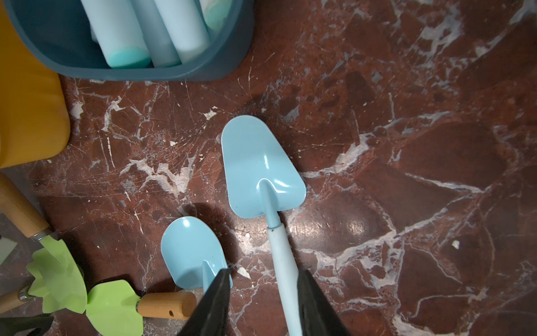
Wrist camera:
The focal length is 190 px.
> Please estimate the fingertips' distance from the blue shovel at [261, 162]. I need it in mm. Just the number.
94
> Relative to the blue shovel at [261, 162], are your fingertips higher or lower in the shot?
lower
